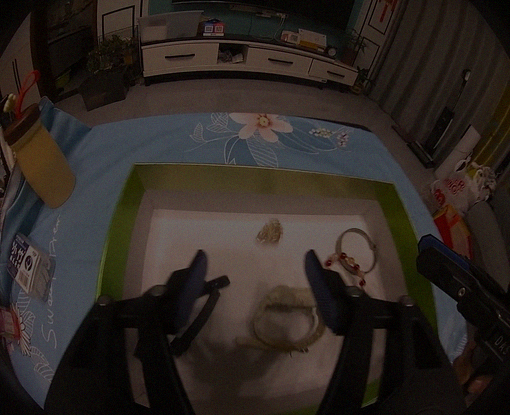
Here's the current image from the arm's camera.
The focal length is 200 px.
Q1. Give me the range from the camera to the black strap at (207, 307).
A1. Looks like 0.142 m.

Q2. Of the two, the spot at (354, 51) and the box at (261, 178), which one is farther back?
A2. The spot at (354, 51) is the farther one.

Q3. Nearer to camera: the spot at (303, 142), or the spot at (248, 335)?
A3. I'd say the spot at (248, 335).

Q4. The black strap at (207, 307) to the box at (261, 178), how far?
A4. I'd say 0.120 m.

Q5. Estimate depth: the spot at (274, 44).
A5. Looks like 1.209 m.

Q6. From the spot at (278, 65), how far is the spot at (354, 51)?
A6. Straight line: 1.003 m.

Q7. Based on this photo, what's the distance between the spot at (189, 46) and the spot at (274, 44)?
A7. Approximately 0.679 m.

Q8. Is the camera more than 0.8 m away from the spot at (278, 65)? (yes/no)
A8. Yes

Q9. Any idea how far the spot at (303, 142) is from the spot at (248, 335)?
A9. Roughly 0.294 m.

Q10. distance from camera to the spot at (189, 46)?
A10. About 1.051 m.

